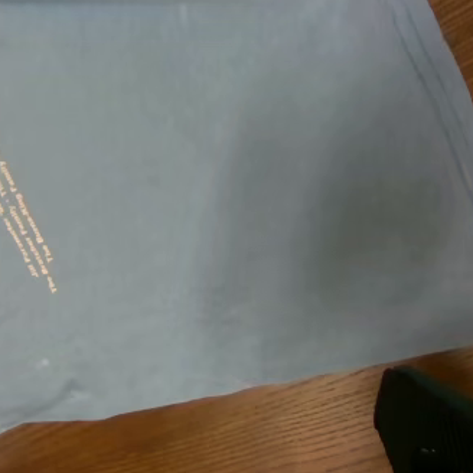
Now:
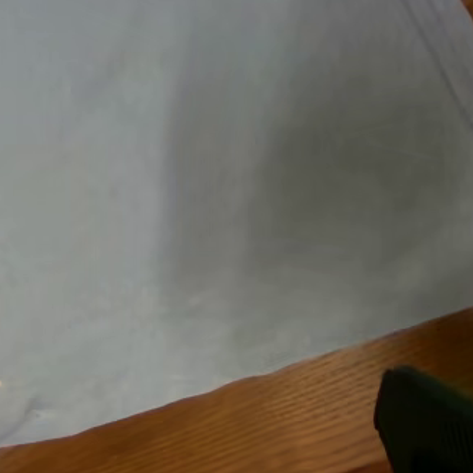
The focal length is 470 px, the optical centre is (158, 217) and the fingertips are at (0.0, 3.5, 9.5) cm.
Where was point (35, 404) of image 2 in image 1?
[73, 385]
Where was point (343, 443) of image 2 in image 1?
[336, 463]
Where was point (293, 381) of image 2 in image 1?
[301, 401]
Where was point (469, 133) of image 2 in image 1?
[472, 210]
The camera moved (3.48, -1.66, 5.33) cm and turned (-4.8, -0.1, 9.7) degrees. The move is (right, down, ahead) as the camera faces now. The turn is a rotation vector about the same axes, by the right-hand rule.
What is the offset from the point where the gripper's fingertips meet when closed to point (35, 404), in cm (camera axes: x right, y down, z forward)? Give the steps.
In image 1: (73, 385)
Lens distortion: small
Without the rotation = (73, 385) rotated by (4.8, 0.1, -9.7) degrees = (102, 353)
Disparity in x = 102 - 35 = 67 px
Pixels from centre = 102 - 158 = -56 px
Depth = (focal length * move right - pixels from centre * move ahead) / disparity = (470 * 3.48 - (-56) * 5.33) / 67 = (1635.6 - (-298.48)) / 67 = 1934.08 / 67 = 28.9 cm
Right of the camera = (x - centre x) * depth / focal length = (35 - 158) * 28.9 / 470 = -7.6 cm
Down from the camera = (y - centre y) * depth / focal length = (404 - 217) * 28.9 / 470 = 11.5 cm
Offset = (right, down, depth) - fingertips = (-7.6, 11.5, 28.9) - (0.0, 3.5, 9.5) = (-7.6, 8.0, 19.4) cm
Would closing now pinch that exact spot? no
